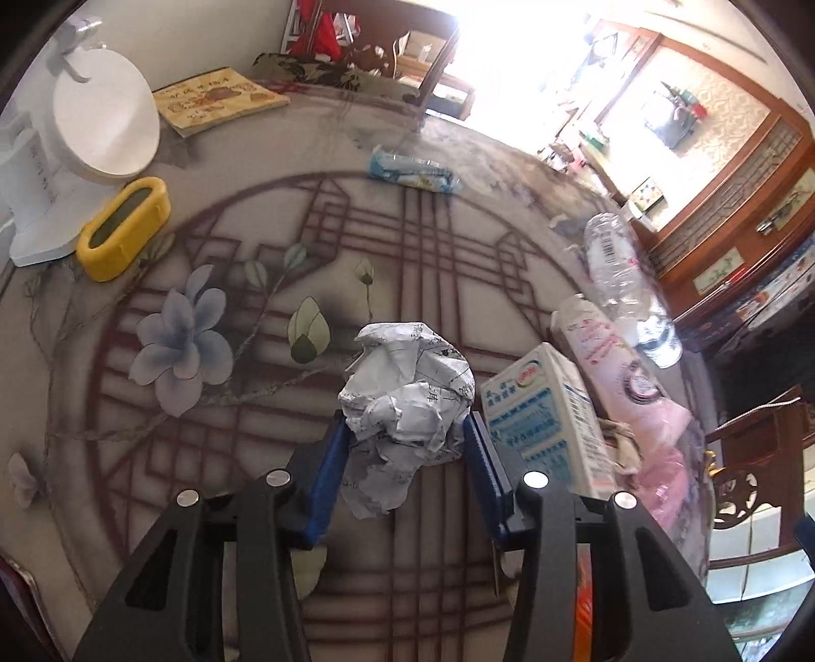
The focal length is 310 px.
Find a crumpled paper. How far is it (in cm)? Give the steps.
Location: (405, 403)
Opposite edges: (345, 420), (463, 420)
Span in the image = 463 - 345 = 118 px
Actual span ≈ 4.3 cm
Depth = focal length * actual span / span in the image = 310 * 4.3 / 118 = 11.3 cm
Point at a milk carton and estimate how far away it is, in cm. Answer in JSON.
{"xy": [548, 415], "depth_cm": 14.1}
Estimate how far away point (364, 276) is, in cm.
20.9
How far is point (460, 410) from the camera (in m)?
0.114
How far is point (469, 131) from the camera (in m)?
0.408
